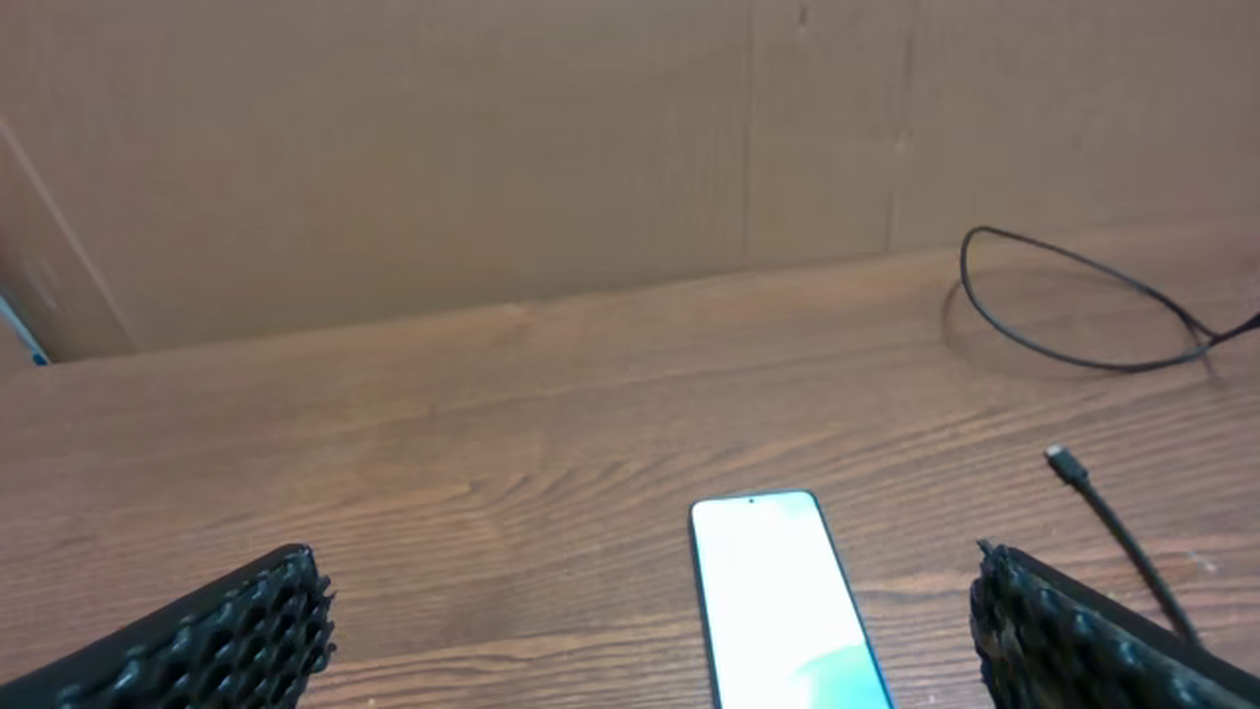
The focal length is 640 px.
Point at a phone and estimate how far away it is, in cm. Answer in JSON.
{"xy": [790, 643], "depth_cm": 30.2}
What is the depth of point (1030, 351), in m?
0.49
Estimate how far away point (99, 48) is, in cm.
52.8
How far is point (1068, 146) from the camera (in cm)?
61.5
